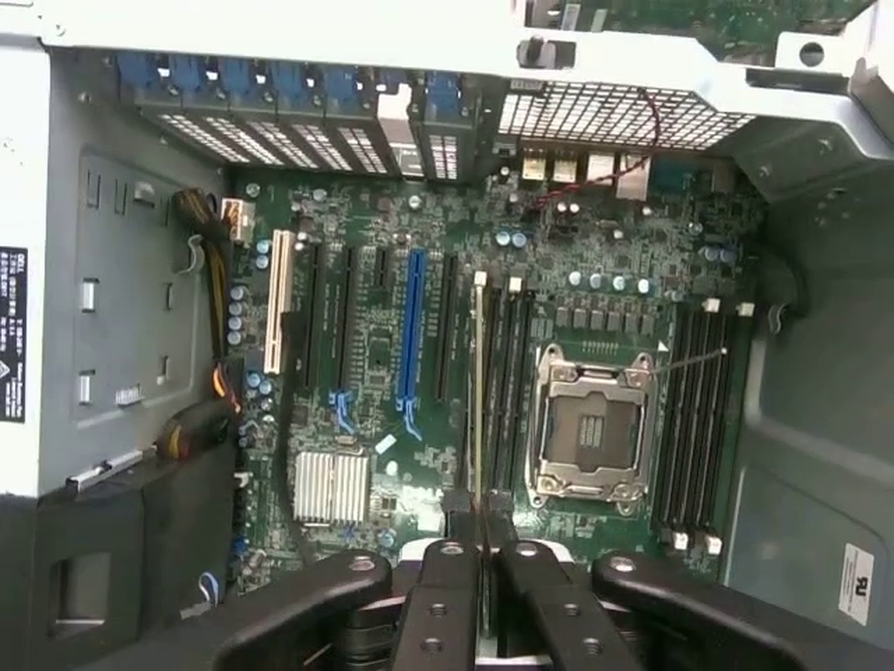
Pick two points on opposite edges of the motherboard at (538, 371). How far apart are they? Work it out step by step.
Actual span ≈ 30.8 cm
Endpoints: (244, 380), (743, 366)
Span in the image = √((743 - 244)² + (380 - 366)²) = 499 px
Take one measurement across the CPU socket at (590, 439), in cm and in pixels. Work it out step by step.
Actual span ≈ 8.3 cm
Endpoints: (584, 497), (598, 364)
Span in the image = √((598 - 584)² + (497 - 364)²) = 134 px
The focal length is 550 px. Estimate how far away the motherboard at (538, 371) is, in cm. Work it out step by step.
Depth = focal length × actual span / span in the image = 550 × 30.8 / 499 = 33.9 cm
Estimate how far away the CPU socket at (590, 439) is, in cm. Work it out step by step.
Depth = focal length × actual span / span in the image = 550 × 8.3 / 134 = 34.1 cm
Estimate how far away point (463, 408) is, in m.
0.34
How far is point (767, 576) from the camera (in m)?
0.30
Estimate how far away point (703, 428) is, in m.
0.34
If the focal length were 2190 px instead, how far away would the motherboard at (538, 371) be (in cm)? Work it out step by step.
Depth = focal length × actual span / span in the image = 2190 × 30.8 / 499 = 135.2 cm
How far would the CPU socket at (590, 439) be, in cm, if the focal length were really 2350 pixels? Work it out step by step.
Depth = focal length × actual span / span in the image = 2350 × 8.3 / 134 = 145.6 cm
